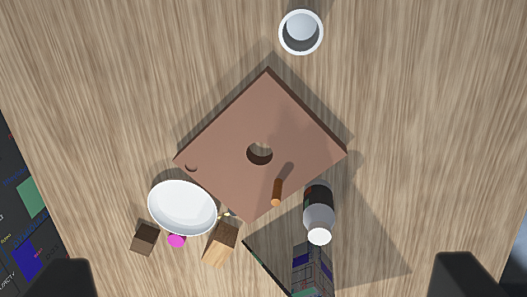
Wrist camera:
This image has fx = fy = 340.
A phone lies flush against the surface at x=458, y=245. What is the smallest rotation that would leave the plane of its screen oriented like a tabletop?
approx. 0°
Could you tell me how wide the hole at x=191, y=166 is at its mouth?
approx. 1.9 centimeters
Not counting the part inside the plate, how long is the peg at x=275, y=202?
approx. 4.8 centimeters
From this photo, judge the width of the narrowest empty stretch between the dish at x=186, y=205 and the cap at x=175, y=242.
approx. 0.7 centimeters
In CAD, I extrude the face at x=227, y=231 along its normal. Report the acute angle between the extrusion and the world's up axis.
approx. 90°
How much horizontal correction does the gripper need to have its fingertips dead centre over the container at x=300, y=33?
approx. 0.8 centimeters
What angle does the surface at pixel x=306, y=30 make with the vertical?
approx. 90°
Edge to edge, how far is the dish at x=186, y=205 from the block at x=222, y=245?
approx. 0.8 centimeters
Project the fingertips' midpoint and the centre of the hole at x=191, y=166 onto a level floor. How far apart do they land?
approx. 24.0 centimeters
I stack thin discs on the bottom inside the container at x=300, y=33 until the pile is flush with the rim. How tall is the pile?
approx. 4.8 centimeters
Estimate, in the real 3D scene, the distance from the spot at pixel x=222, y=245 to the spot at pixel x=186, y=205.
approx. 8.9 centimeters
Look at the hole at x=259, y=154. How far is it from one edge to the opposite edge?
approx. 3.8 centimeters
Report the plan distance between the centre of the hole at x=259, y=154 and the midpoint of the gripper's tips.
approx. 16.8 centimeters
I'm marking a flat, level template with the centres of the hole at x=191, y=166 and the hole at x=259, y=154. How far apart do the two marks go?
approx. 10.5 centimeters
